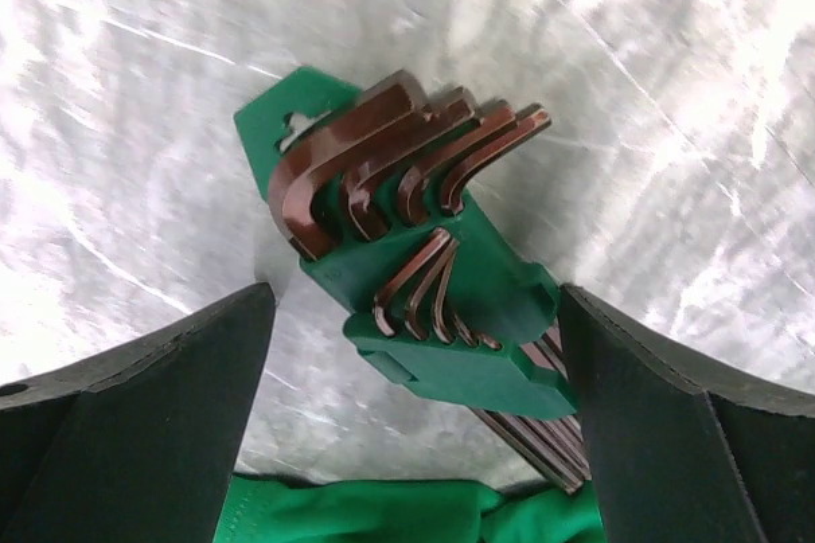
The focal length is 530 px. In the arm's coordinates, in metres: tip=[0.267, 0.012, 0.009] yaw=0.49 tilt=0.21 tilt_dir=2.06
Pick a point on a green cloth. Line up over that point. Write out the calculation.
Green cloth: at (348, 518)
Spot straight below the gripper: (411, 295)
Error right in the picture: about -0.028 m
Error up in the picture: about -0.114 m
Picture right, in the arm's axes = (cos(yaw), sin(yaw)) = (cos(0.49), sin(0.49)) = (0.882, 0.471)
Picture up, in the arm's axes = (-sin(yaw), cos(yaw)) = (-0.471, 0.882)
Move = error right * picture right + error up * picture up = -0.028 * (0.882, 0.471) + (-0.114) * (-0.471, 0.882) = (0.029, -0.114) m
New position = tip + move = (0.267, 0.012) + (0.029, -0.114) = (0.296, -0.102) m
Distance to move = sqrt(0.029^2 + (-0.114)^2) = 0.118 m
Lined up already (within 0.02 m)? 0.118 >= 0.02, so no
